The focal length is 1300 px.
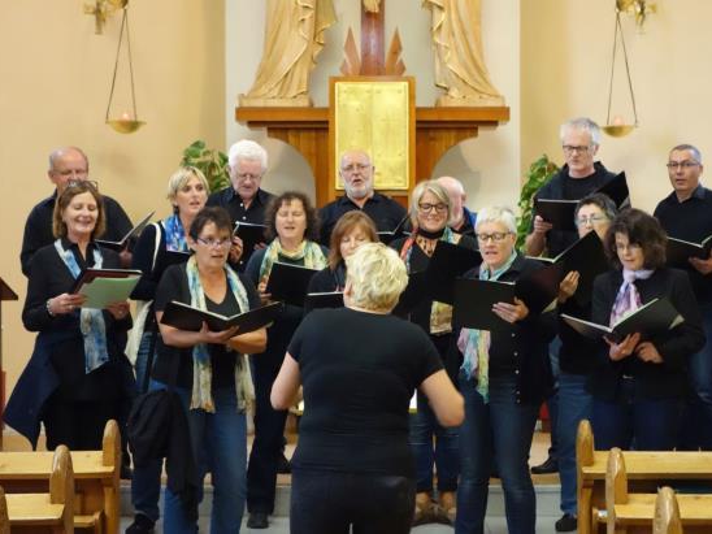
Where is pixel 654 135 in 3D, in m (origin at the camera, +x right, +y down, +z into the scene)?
(1.88, -0.83, 8.19)

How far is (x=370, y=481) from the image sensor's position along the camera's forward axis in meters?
3.25

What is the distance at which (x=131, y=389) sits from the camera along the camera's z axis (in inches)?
205

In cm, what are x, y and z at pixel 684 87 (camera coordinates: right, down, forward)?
(207, -113, 819)

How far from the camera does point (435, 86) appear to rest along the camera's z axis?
8.13 m

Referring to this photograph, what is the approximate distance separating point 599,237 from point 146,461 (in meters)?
1.81

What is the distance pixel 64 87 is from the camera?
320 inches

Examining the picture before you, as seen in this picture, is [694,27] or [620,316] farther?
[694,27]

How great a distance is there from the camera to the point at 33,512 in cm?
338

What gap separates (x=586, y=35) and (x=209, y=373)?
4.75 meters

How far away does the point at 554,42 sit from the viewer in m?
8.41

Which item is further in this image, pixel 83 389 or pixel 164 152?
pixel 164 152

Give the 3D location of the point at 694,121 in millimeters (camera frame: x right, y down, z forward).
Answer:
(2130, -916, 8155)

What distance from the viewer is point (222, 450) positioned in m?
4.44

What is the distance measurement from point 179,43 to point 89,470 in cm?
496

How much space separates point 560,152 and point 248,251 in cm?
357

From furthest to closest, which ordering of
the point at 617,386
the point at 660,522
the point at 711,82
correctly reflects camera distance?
the point at 711,82
the point at 617,386
the point at 660,522

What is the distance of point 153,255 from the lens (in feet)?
16.6

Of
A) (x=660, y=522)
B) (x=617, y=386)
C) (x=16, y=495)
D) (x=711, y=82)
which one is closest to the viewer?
(x=660, y=522)

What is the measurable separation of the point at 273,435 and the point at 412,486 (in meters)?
1.86

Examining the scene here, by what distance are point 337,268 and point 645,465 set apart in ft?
4.85

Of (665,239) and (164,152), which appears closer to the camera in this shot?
(665,239)

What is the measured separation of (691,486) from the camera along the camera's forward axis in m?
3.91
